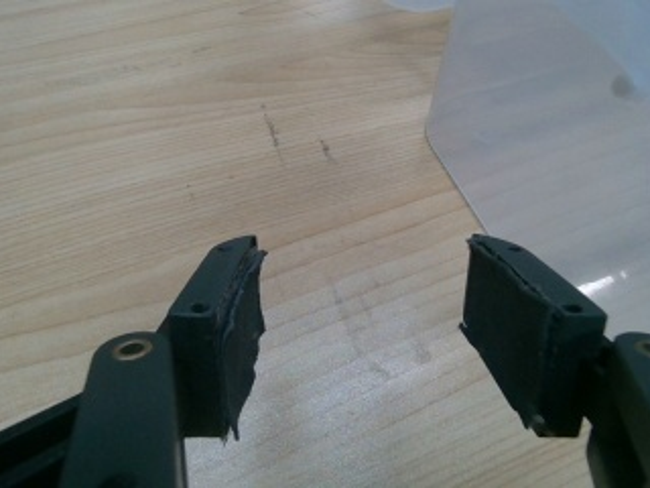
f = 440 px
Q: Is the spot at (592, 88) or is the spot at (628, 373) the farther one from the camera?
A: Of the spot at (592, 88) and the spot at (628, 373), the one farther from the camera is the spot at (592, 88).
Q: Guess how far the spot at (598, 47) is from the lens. I need it in inches.
A: From the viewpoint of this photo, the spot at (598, 47) is 4.2 in away.
Q: So how far is the spot at (592, 88) from the spot at (76, 336)? I need it in inches.
A: Going straight from the spot at (592, 88) to the spot at (76, 336) covers 7.1 in.
